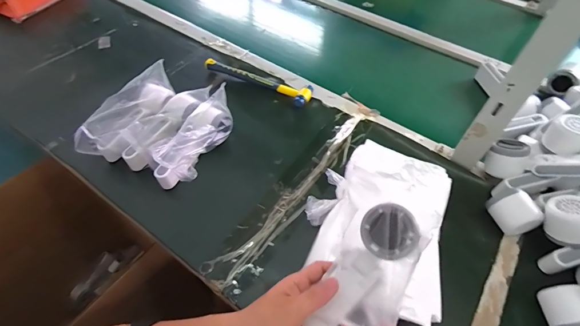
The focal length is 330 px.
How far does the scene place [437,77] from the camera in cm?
79.8

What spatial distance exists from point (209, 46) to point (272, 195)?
1.458 ft

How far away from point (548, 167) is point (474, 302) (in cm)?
24.2

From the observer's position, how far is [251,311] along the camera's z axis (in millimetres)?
347

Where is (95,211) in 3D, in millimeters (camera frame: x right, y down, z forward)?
(-570, 143, 954)

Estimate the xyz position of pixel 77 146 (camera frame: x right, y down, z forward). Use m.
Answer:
(-0.358, -0.027, 0.547)

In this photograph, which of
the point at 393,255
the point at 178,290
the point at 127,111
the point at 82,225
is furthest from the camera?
the point at 82,225

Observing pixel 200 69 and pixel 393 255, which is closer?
pixel 393 255

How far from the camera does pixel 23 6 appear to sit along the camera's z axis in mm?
834

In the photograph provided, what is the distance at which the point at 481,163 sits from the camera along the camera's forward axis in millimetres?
573

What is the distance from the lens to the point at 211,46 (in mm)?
789

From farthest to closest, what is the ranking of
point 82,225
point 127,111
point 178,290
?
point 82,225
point 178,290
point 127,111

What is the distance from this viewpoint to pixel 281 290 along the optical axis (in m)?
0.35

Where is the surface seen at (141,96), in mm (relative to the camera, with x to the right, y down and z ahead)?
(-267, -120, 584)

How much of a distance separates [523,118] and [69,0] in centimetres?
115.1

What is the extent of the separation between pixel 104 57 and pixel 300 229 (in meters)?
0.63

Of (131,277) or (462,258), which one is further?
(131,277)

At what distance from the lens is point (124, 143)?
54.9 cm

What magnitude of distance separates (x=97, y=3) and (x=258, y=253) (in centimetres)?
87.4

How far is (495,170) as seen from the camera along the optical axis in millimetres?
553

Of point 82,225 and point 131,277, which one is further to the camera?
point 82,225

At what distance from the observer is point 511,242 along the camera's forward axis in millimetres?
498

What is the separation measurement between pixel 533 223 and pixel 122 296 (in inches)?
28.40
